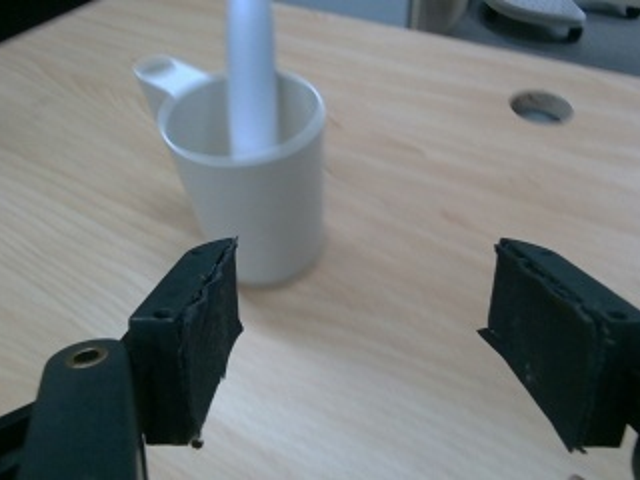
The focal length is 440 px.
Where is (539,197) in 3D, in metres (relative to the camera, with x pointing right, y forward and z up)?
(0.148, 0.289, 0.029)

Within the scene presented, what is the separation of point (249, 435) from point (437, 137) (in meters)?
0.250

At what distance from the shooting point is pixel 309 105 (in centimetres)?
22.0

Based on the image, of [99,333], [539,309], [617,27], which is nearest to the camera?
[539,309]

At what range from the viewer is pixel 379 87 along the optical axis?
1.267ft

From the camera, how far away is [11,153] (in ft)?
1.158

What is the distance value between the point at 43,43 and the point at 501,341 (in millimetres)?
573

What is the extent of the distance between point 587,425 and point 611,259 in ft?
0.735

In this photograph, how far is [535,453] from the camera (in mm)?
189

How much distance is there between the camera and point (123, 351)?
0.067m

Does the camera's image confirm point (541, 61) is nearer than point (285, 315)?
No

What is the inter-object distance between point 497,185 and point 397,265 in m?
0.101

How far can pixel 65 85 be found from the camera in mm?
419

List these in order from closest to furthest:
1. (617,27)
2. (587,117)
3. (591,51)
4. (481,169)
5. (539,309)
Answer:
(539,309) < (481,169) < (587,117) < (591,51) < (617,27)

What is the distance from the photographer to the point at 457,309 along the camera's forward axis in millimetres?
238

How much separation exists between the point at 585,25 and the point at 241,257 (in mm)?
1926

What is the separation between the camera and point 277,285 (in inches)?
10.01

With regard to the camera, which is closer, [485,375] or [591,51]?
[485,375]

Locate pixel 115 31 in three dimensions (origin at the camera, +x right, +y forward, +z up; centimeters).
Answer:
(-23.1, 49.0, 23.6)

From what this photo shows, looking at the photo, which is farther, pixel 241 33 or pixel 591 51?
pixel 591 51

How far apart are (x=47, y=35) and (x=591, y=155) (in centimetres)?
56.7

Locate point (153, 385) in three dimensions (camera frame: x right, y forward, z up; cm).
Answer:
(-2.7, 7.1, -2.4)

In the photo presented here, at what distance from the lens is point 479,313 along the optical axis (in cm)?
23.5
